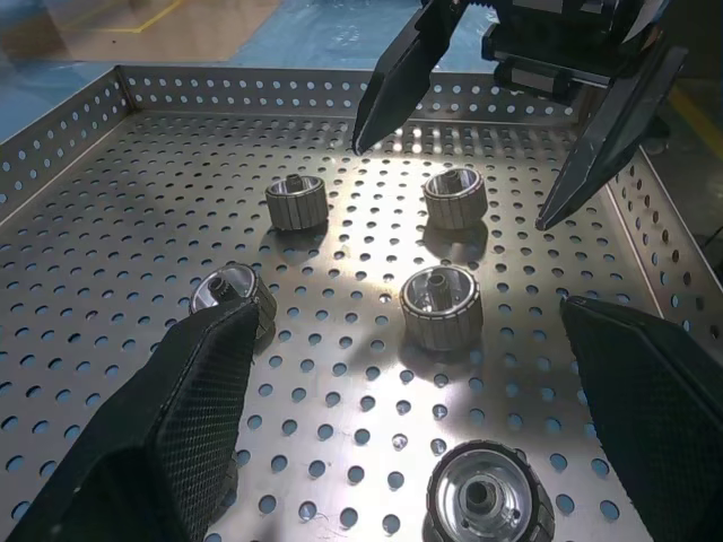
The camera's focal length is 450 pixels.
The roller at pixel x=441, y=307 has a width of 3.3 centimeters.
